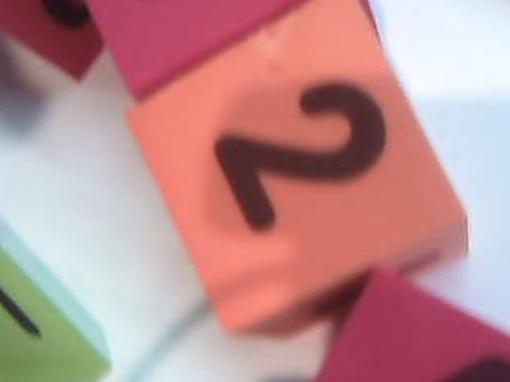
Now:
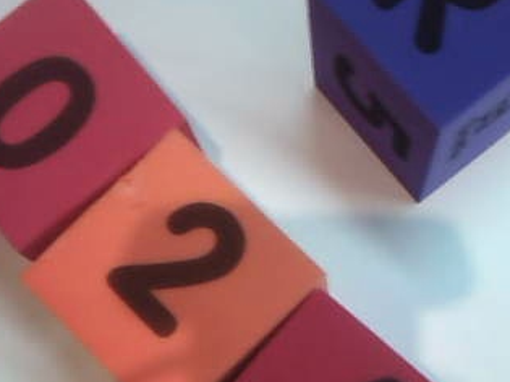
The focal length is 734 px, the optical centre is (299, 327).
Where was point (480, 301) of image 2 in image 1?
out of view
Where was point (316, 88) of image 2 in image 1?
out of view
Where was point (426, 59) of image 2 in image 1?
out of view
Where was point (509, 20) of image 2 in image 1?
out of view
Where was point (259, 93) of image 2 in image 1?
out of view
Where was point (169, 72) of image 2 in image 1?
out of view
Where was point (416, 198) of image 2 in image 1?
out of view
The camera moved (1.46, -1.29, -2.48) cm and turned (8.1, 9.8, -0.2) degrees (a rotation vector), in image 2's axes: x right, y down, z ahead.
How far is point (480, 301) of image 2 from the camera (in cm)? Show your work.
Same point in image 1: out of view, so can't triangulate
Depth ~ 21.2 cm
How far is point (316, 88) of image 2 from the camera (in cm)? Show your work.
Same point in image 1: out of view, so can't triangulate
Depth ~ 22.6 cm
